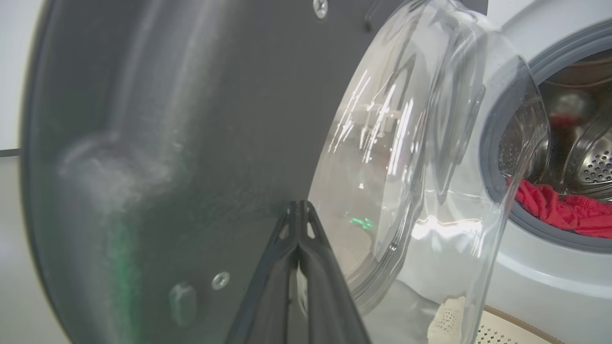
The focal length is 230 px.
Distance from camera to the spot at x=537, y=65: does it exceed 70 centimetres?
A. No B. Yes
A. No
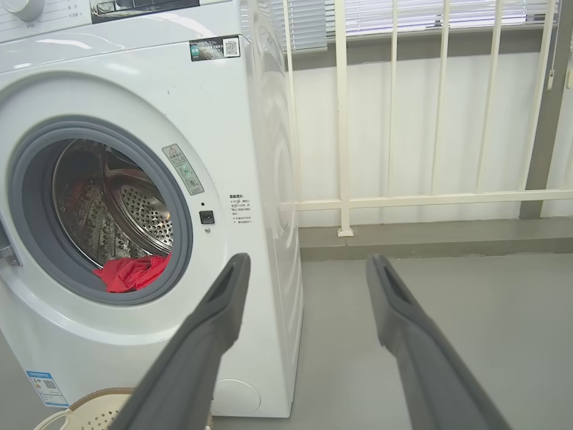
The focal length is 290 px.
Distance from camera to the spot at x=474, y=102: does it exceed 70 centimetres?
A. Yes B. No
A. Yes
